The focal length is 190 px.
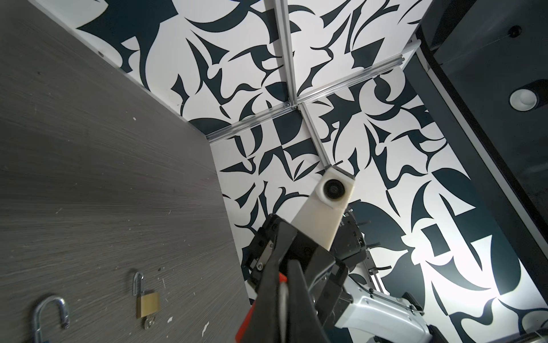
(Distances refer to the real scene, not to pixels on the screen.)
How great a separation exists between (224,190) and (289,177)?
0.293 m

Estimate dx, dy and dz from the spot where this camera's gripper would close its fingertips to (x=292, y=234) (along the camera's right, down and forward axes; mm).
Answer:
(12, 14, 93)

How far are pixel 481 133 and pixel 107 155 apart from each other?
8.550 ft

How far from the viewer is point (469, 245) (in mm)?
682

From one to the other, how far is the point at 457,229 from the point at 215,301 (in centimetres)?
84.4

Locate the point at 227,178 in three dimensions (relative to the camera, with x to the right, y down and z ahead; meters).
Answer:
(-0.236, 0.061, 0.857)

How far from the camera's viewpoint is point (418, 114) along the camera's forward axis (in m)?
0.813

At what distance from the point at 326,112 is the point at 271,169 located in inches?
13.61

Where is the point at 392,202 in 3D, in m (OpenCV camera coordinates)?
(0.436, 0.139, 0.747)

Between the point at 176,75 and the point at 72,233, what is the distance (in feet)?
1.493

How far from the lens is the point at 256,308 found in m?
0.063

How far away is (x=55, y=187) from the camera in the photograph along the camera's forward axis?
0.245m

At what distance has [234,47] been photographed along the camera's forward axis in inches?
21.83

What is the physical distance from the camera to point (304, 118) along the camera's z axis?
852 millimetres

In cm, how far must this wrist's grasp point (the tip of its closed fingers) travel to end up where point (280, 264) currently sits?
9.5

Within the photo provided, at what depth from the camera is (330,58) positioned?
732 millimetres

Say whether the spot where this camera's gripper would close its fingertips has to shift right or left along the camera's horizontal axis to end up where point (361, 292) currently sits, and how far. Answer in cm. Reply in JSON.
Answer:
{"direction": "right", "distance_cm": 14.0}

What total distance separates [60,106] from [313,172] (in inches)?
28.27

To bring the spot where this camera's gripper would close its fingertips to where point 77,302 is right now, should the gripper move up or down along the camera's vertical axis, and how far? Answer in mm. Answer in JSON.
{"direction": "down", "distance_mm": 102}

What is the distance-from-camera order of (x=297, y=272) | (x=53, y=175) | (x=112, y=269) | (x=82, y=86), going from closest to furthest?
(x=297, y=272), (x=53, y=175), (x=112, y=269), (x=82, y=86)

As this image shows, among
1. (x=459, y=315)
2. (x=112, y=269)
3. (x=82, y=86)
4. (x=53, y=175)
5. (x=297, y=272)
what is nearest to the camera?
(x=297, y=272)

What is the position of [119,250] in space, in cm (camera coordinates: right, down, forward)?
(-25.0, 12.5, 29.6)

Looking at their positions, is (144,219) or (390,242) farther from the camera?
(390,242)

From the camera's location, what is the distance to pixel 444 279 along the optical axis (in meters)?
0.669

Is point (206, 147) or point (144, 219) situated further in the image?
point (206, 147)

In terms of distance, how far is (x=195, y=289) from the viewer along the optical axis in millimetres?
425
